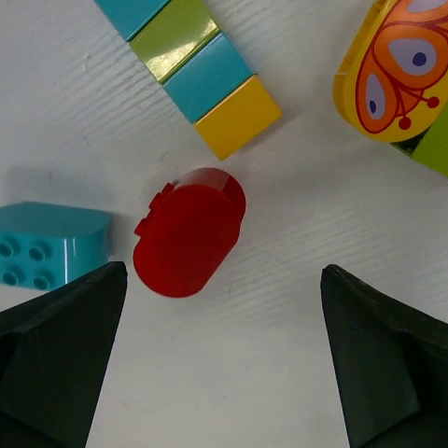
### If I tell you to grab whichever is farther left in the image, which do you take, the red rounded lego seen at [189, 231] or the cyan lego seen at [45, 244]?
the cyan lego

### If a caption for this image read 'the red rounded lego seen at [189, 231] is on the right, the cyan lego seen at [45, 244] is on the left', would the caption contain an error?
no

